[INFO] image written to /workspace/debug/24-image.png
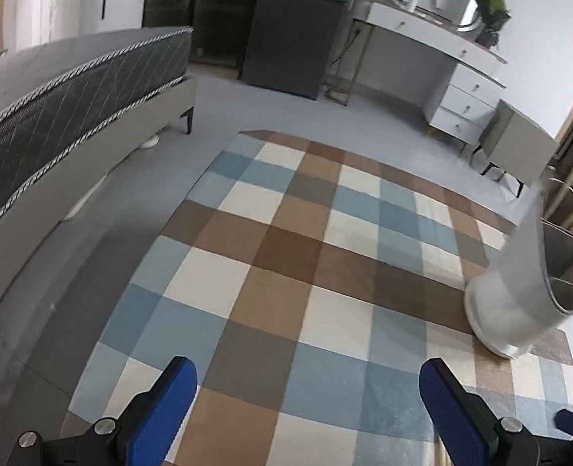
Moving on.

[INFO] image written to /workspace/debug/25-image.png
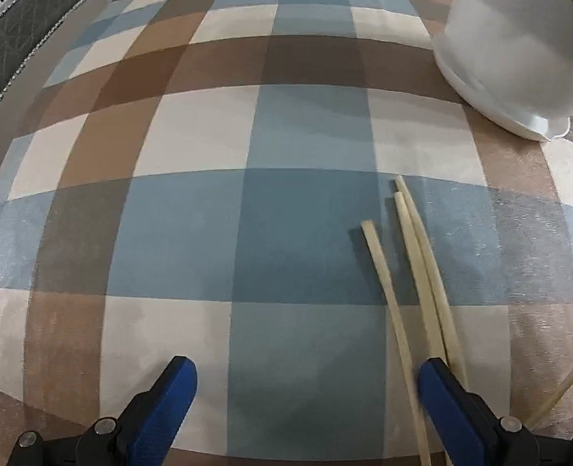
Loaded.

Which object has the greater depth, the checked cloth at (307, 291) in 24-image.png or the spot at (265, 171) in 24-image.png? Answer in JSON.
{"estimate": "spot at (265, 171) in 24-image.png"}

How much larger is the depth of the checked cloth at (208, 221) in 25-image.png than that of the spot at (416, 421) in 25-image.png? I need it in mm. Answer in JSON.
{"estimate_mm": 39}

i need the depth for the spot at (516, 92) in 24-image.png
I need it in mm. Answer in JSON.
{"estimate_mm": 1637}

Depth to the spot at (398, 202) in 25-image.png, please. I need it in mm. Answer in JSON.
{"estimate_mm": 135}

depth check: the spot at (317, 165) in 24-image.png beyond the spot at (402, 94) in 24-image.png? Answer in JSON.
{"estimate": false}

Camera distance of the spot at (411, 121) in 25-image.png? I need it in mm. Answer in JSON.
{"estimate_mm": 158}

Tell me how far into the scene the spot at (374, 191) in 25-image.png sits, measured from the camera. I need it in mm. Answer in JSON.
{"estimate_mm": 140}

